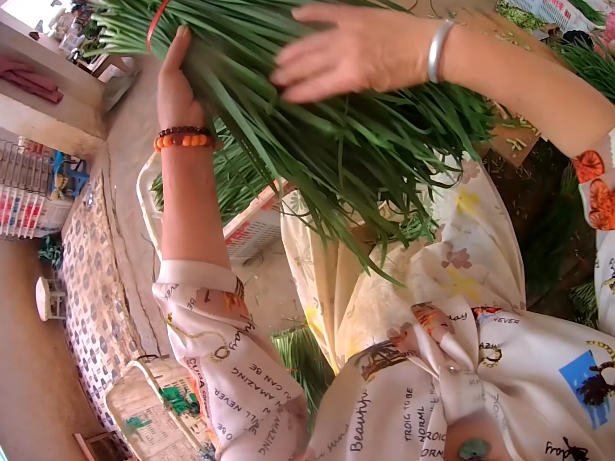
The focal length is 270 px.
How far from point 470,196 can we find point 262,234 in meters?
0.683

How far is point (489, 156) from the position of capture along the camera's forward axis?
30.76 inches

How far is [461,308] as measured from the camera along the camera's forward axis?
23.2cm

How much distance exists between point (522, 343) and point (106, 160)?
2565 millimetres

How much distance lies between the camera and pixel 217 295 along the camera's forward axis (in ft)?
0.741

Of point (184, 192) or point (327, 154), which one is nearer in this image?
point (184, 192)

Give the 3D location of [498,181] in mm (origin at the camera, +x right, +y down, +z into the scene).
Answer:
(689, -184, 808)

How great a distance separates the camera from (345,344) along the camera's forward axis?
15.48 inches

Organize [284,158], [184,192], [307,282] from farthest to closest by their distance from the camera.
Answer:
[307,282] → [284,158] → [184,192]

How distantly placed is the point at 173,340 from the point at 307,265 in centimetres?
31.8

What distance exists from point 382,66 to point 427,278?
0.278 meters

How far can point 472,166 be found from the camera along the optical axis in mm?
429

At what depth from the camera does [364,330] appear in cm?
35.6

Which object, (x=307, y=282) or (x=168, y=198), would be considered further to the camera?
(x=307, y=282)

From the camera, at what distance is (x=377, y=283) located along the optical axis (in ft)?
1.296

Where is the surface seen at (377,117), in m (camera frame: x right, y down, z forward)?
(0.064, -0.106, 0.235)

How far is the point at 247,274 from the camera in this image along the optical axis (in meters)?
1.087

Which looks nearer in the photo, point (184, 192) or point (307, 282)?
point (184, 192)

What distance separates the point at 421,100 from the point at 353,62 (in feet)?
0.312

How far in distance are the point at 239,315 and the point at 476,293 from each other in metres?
0.276

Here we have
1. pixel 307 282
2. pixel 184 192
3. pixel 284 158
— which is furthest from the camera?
pixel 307 282

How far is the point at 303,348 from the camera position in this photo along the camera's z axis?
2.785 ft

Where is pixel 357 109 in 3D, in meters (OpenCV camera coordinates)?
(0.044, -0.113, 0.234)
